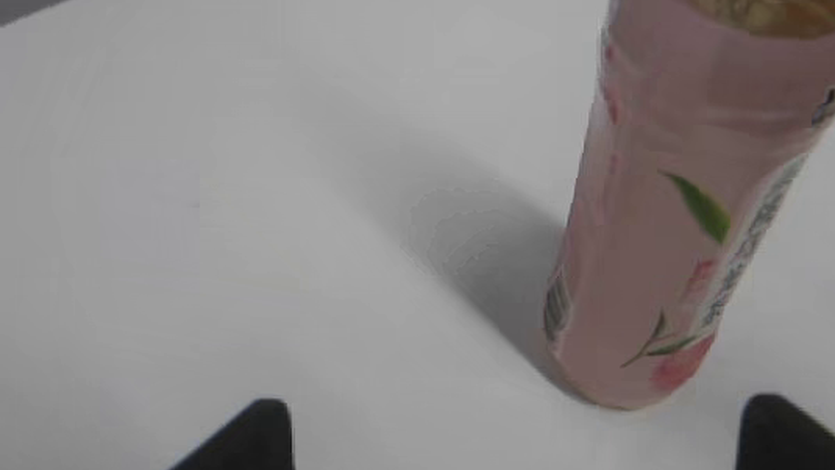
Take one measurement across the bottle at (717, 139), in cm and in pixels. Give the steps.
Physical size ≈ 5.7 cm
Opposite edges: (590, 113), (807, 158)
Size in pixels = √((807 - 590)² + (158 - 113)²) = 222 px
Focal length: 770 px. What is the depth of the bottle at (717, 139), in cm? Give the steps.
Distance from the camera = focal length · physical size / size in pixels = 770 · 5.7 / 222 = 19.8 cm
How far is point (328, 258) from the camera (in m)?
0.330
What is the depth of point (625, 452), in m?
0.283
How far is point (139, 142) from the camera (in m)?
0.367
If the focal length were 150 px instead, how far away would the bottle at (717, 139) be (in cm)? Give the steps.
Distance from the camera = focal length · physical size / size in pixels = 150 · 5.7 / 222 = 3.9 cm
